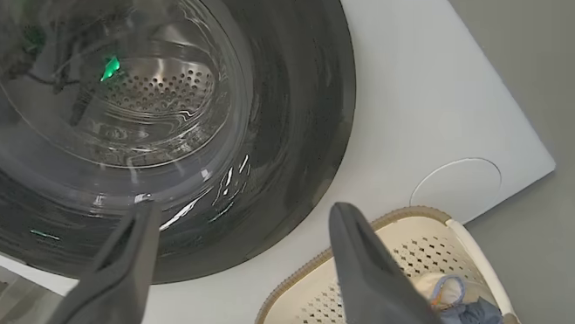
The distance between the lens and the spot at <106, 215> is 47.5 cm.
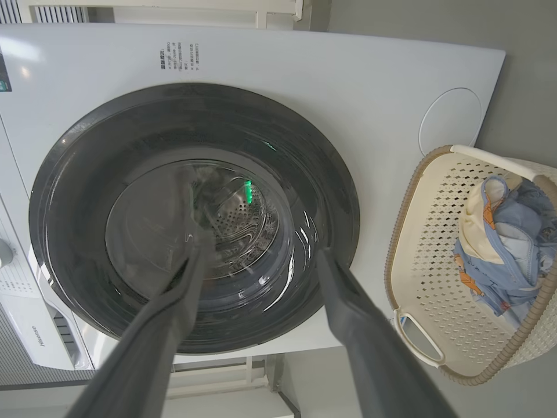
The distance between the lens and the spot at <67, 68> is 29.0 cm.
